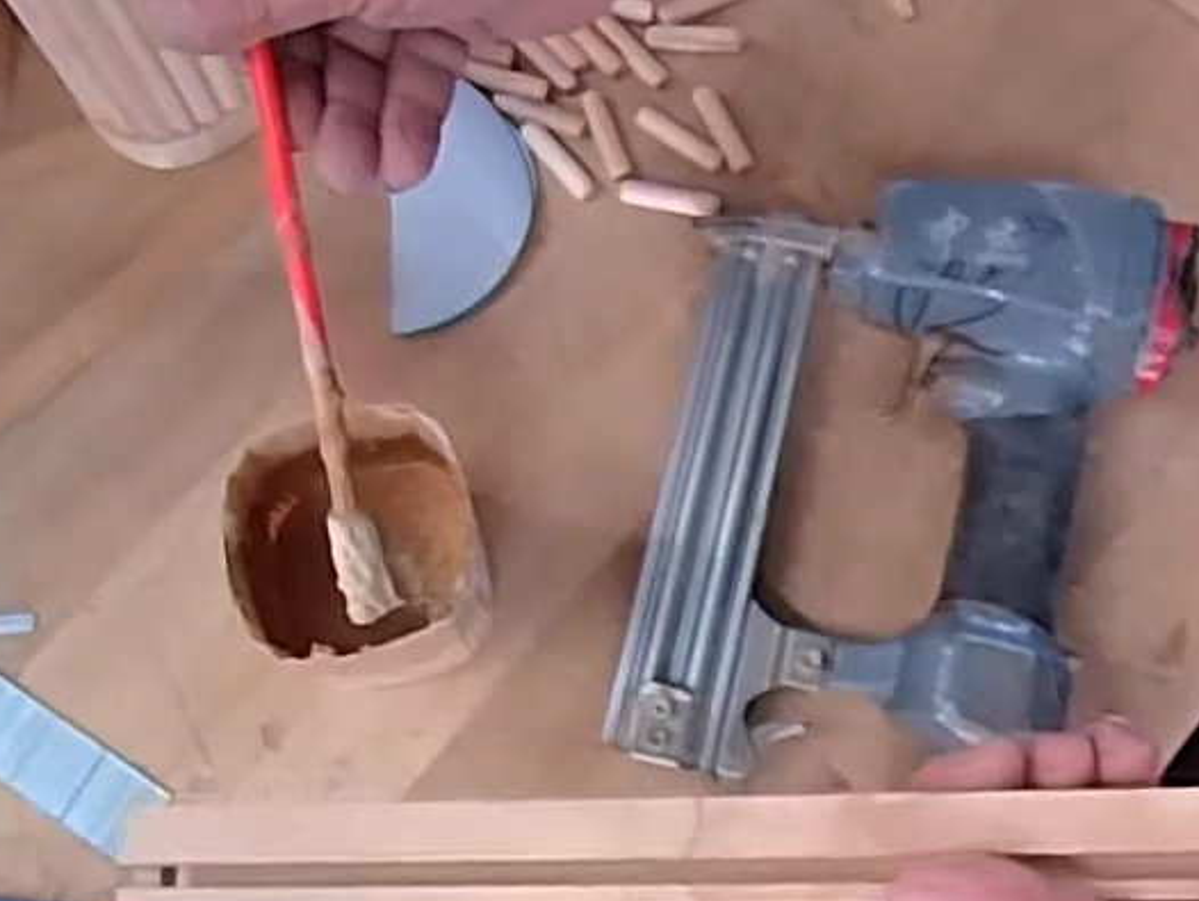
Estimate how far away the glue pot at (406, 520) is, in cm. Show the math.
Opposite edges: (356, 404), (357, 677)
Real size ≈ 9.4 cm
Size in the image = √((357 - 356)² + (677 - 404)²) = 273 px
Focal length ≈ 1290 px
Distance = focal length · real size / size in the image = 1290 · 9.4 / 273 = 44.4 cm
